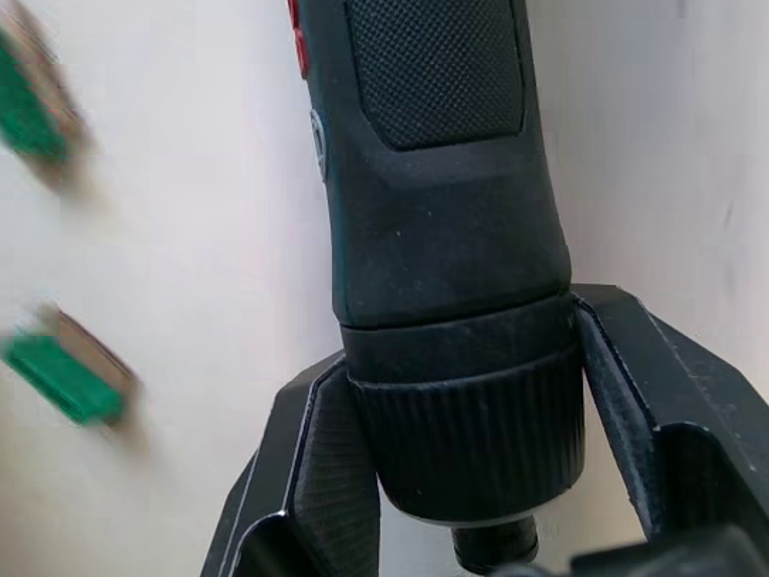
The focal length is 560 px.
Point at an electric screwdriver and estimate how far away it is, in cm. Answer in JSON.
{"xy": [453, 264], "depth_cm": 7.3}
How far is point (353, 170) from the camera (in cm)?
7.4
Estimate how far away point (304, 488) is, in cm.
6.5
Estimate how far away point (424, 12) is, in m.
0.069
